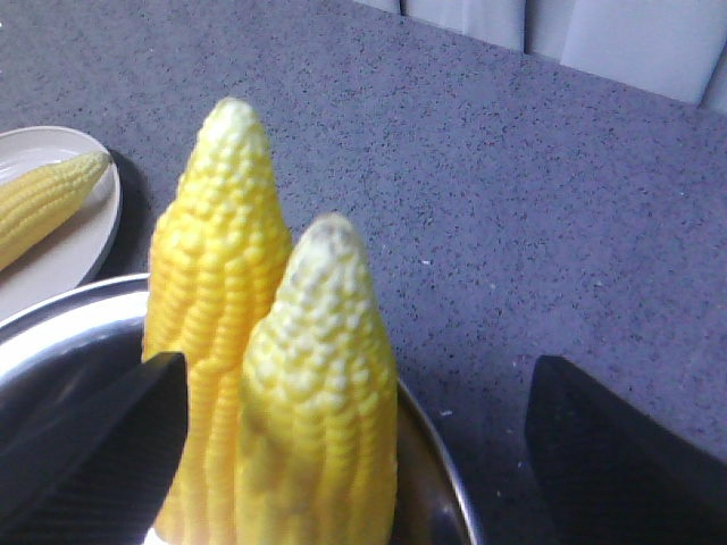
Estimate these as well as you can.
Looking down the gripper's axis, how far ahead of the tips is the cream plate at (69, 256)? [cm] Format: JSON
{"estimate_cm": 28.1}
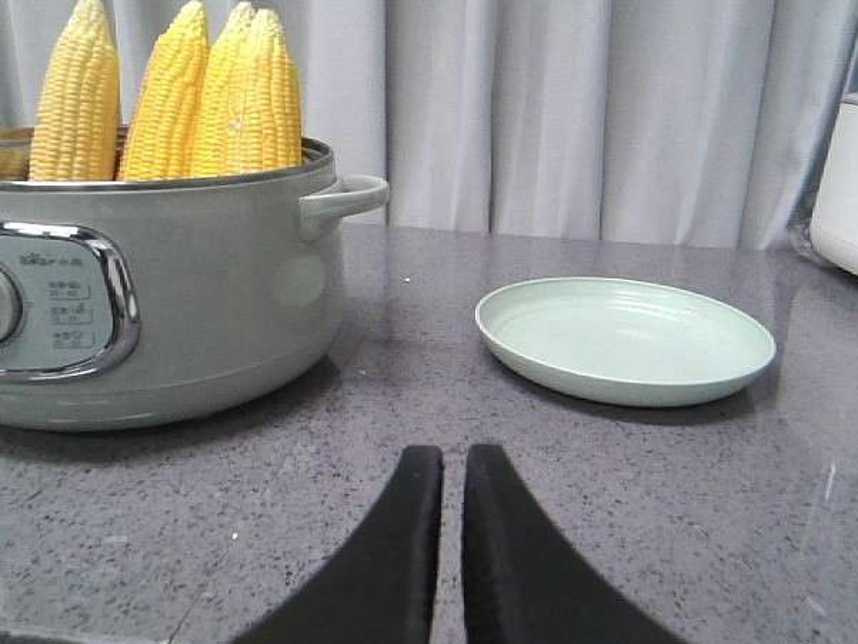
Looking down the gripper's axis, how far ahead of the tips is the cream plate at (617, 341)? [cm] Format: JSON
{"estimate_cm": 35.9}
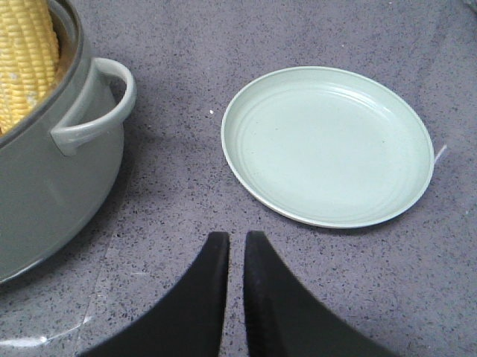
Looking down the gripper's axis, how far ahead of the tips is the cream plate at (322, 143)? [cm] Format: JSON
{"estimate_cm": 25.3}
